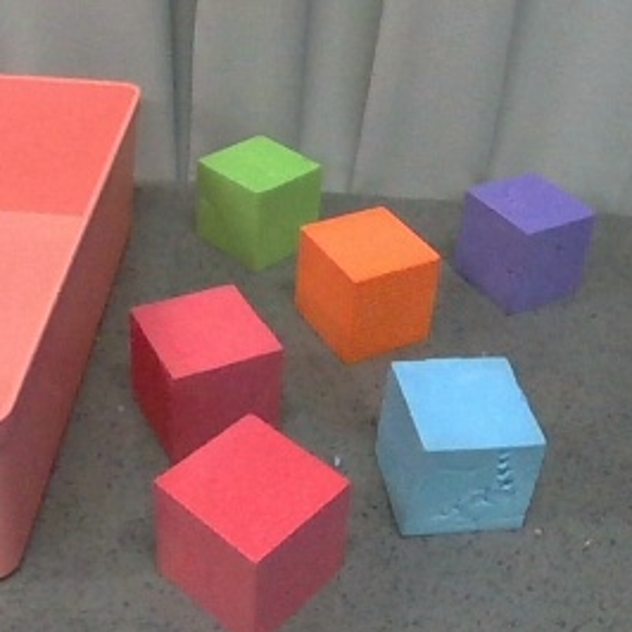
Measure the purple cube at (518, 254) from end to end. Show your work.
Real size ≈ 9.2 cm
Opposite edges: (505, 309), (538, 178)
Size in the image = √((538 - 505)² + (309 - 178)²) = 135 px
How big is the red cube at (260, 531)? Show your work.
Real size ≈ 8.5 cm
Opposite edges: (179, 463), (325, 585)
Size in the image = √((325 - 179)² + (585 - 463)²) = 190 px
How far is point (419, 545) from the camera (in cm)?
44.6
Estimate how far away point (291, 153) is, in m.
0.65
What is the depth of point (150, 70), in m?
0.68
